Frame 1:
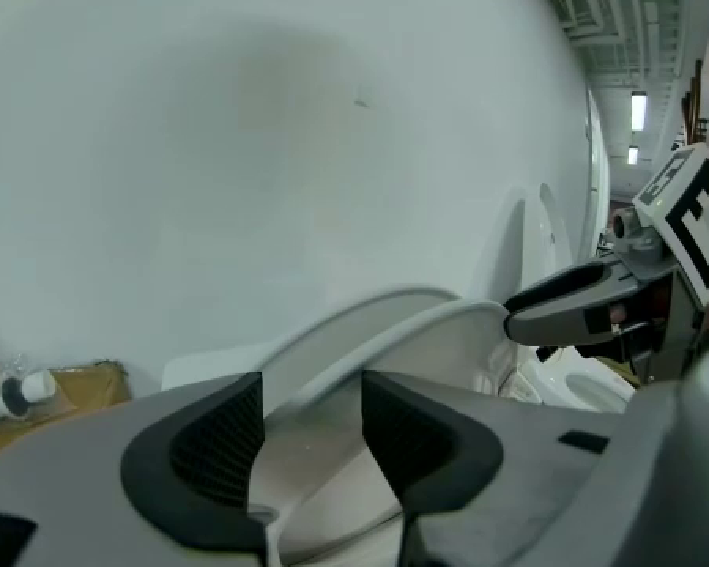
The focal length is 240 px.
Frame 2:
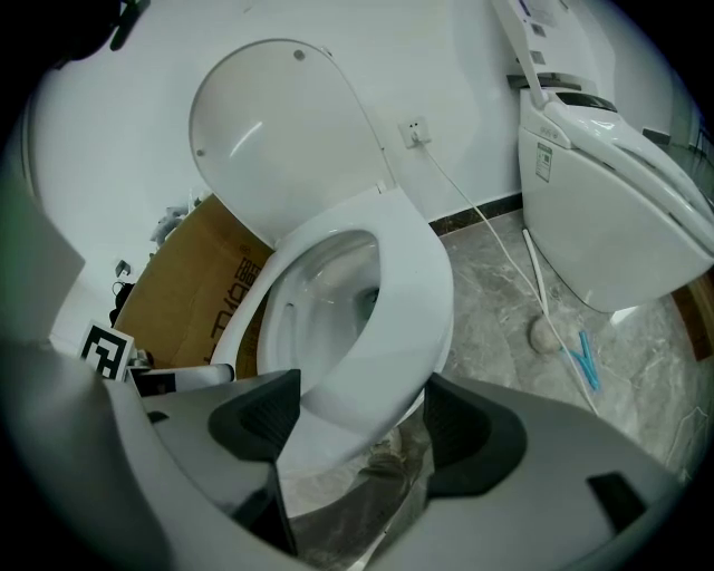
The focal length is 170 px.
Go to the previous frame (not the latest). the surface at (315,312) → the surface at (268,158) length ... 25 centimeters.
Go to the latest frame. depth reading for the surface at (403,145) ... 42 centimeters.
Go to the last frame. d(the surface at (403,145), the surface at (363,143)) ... 29 centimeters.
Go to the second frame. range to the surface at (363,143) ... 24 centimeters.
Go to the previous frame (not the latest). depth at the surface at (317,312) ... 40 centimeters.
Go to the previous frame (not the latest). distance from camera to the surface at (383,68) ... 33 centimeters.
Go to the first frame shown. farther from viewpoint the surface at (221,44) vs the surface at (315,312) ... The surface at (315,312).
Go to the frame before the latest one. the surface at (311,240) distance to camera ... 35 centimeters.
